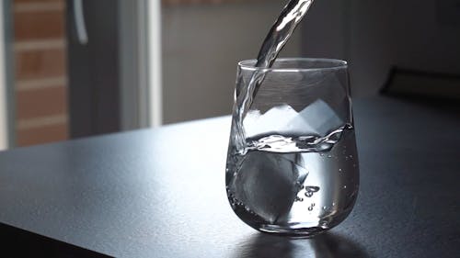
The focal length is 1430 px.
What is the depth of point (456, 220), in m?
0.937
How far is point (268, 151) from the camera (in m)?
0.875
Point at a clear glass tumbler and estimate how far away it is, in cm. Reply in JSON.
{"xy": [293, 148], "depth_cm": 87.4}
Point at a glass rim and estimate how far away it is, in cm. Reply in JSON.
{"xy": [295, 69], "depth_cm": 89.5}
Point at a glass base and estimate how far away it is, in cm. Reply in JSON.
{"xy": [293, 230], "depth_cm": 88.2}
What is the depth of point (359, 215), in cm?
95.3
